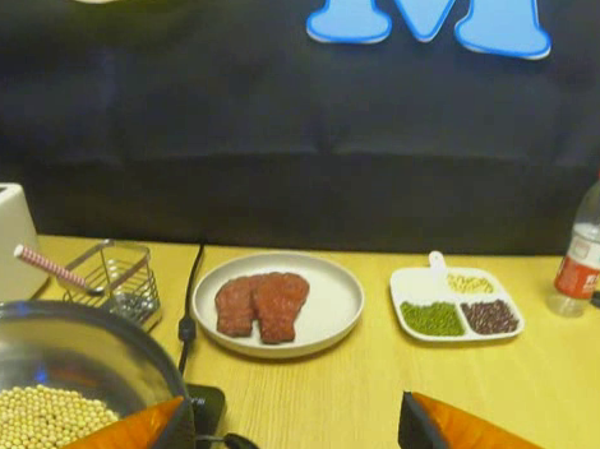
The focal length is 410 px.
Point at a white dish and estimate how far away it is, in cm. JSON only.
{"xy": [332, 308], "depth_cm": 47.9}
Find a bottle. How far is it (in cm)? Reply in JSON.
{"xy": [599, 218], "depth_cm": 39.5}
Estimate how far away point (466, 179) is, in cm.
55.3
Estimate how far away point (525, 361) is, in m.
0.386
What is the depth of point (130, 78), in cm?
52.6
